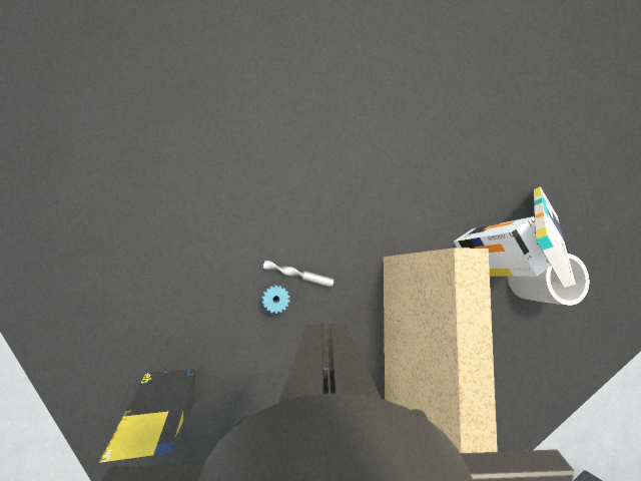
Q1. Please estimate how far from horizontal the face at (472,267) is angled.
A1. 0 deg

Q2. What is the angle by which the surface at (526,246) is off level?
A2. 1 deg

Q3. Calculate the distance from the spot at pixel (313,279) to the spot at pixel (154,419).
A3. 0.18m

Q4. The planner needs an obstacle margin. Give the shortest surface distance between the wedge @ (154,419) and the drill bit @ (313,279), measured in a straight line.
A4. 0.12m

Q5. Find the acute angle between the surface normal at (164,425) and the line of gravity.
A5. 71 deg

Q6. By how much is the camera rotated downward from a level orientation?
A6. 78 deg

